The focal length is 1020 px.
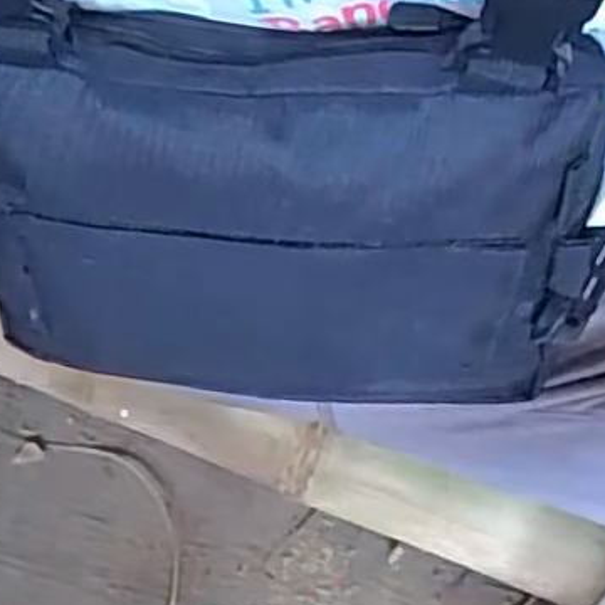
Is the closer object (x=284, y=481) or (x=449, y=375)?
(x=449, y=375)

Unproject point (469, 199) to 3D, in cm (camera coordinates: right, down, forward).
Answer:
(5.8, -3.6, 35.1)

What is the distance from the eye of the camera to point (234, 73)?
1.134 feet

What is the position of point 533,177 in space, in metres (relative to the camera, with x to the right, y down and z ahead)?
(0.079, -0.043, 0.349)

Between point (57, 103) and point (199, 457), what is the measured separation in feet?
1.210

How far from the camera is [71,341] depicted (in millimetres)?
425

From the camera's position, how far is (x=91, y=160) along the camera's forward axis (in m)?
0.352

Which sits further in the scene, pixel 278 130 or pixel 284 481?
pixel 284 481

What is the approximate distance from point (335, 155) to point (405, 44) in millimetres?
44

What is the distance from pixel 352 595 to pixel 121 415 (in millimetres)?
185

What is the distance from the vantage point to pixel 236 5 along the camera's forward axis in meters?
0.356

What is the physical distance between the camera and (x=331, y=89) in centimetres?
34.2

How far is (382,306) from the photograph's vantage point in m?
0.385

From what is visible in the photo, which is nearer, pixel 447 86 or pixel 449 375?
pixel 447 86

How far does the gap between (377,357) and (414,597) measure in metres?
0.284

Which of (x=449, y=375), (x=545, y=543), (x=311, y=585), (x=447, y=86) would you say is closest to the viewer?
(x=447, y=86)

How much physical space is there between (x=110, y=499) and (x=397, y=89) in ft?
1.394

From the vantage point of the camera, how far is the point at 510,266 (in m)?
0.368

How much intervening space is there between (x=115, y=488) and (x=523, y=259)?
40.1cm

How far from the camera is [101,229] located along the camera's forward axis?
1.193 feet

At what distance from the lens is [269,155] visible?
0.344 metres

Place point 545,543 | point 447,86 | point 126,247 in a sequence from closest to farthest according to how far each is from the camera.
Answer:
point 447,86
point 126,247
point 545,543

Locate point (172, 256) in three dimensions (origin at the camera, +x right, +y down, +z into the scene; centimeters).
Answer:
(-4.8, -1.7, 37.0)
